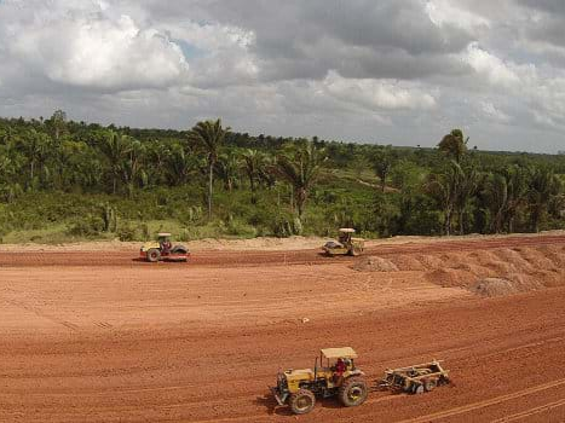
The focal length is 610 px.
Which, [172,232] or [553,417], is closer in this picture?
[553,417]

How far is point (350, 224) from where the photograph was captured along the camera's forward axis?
48280 millimetres

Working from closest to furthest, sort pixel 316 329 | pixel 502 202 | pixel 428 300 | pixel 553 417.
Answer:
pixel 553 417, pixel 316 329, pixel 428 300, pixel 502 202

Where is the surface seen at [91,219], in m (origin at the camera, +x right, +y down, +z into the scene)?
(-12.65, 0.52, 41.12)

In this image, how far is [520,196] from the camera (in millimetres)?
50496

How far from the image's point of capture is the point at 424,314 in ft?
79.6

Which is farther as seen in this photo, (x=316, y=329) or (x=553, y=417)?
(x=316, y=329)

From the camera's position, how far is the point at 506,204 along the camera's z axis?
166 feet

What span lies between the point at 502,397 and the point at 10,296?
59.7 ft

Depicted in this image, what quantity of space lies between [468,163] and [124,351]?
3777cm

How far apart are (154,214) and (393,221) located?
19.5 metres

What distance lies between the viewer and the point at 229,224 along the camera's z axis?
144 ft

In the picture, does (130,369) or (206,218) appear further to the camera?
(206,218)

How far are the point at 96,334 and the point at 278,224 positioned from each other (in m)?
23.9

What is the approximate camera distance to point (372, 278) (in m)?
29.8

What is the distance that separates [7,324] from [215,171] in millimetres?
52656

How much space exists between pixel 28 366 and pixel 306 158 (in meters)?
29.3

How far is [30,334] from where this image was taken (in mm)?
20075

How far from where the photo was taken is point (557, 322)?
2410 cm

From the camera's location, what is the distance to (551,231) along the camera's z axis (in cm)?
5404

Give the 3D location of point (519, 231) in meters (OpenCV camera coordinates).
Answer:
(21.16, 1.78, 54.05)

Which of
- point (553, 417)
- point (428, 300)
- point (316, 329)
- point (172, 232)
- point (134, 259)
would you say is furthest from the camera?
point (172, 232)

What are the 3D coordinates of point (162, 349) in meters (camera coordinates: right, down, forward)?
(-3.70, 4.28, 19.11)
